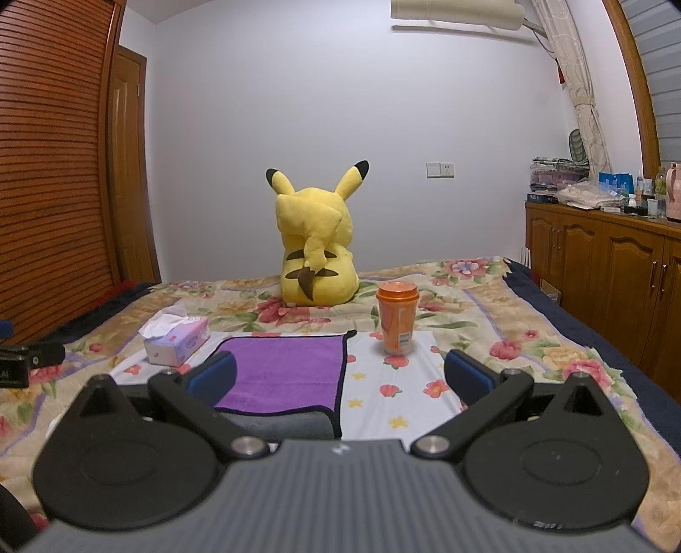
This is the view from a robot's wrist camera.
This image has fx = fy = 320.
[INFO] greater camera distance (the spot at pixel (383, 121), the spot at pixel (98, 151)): the spot at pixel (383, 121)
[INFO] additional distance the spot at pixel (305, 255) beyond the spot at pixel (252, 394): 0.39m
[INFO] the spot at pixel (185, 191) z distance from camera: 1.86m
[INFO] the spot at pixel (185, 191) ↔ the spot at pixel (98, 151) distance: 1.04m
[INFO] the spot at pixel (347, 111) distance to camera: 1.69m
